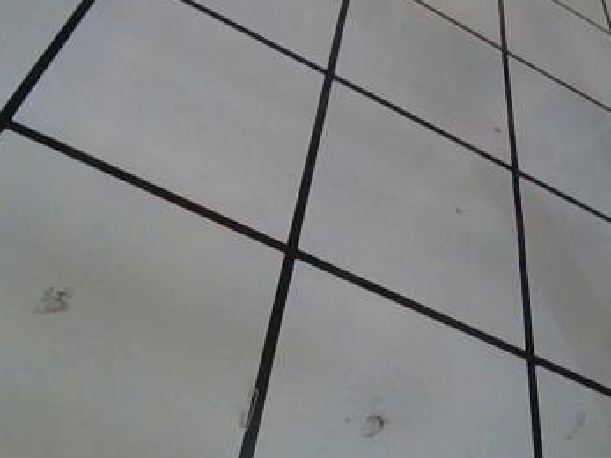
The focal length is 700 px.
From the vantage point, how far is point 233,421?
192 mm

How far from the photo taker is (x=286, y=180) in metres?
0.252

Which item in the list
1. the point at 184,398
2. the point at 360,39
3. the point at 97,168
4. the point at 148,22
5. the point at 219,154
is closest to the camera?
the point at 184,398

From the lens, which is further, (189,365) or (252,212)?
(252,212)

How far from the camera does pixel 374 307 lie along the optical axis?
0.780 ft

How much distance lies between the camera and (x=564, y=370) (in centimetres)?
26.4

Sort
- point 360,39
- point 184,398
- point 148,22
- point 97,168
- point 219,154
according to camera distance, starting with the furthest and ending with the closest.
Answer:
1. point 360,39
2. point 148,22
3. point 219,154
4. point 97,168
5. point 184,398

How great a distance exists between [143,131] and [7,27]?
58 millimetres

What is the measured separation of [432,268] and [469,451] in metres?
0.067

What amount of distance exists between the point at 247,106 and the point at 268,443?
0.127 metres

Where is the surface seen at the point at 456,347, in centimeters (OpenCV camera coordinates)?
(5.3, 4.1, 24.5)

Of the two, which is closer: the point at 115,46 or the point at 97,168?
the point at 97,168

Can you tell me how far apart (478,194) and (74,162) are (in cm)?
17.0

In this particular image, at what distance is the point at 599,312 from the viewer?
29.4cm

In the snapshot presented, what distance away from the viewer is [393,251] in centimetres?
25.7

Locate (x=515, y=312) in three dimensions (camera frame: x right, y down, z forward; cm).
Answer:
(8.1, 3.2, 27.0)

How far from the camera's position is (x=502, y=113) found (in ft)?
1.145

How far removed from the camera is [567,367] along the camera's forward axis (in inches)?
10.48

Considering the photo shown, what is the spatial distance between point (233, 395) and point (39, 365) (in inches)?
2.04

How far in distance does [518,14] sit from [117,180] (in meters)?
0.308

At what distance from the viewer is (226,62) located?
273 millimetres

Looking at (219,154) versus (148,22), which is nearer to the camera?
(219,154)

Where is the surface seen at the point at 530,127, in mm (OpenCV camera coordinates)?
(116, -52, 354)
